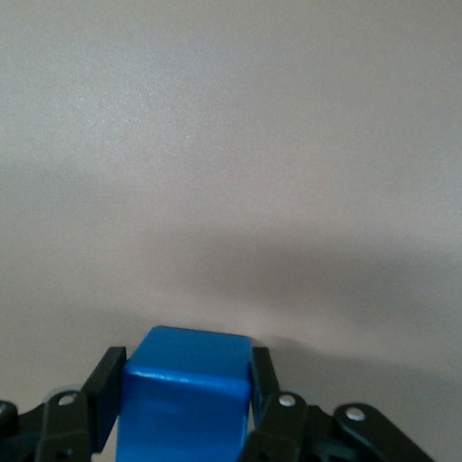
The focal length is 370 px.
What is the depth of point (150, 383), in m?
0.14
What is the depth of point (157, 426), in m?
0.14
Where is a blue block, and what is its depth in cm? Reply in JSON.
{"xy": [186, 395], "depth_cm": 13.5}
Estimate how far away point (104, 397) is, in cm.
12.7
